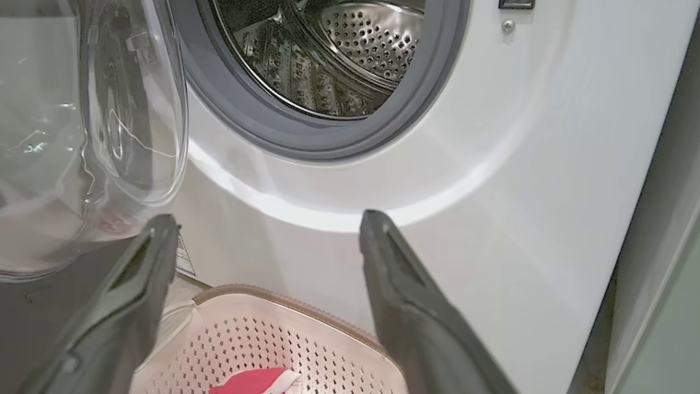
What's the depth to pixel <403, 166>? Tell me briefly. 44.2 centimeters, roughly.
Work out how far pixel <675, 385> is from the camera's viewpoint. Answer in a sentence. Its depth is about 43.5 centimeters.
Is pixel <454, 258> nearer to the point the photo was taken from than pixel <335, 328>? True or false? True
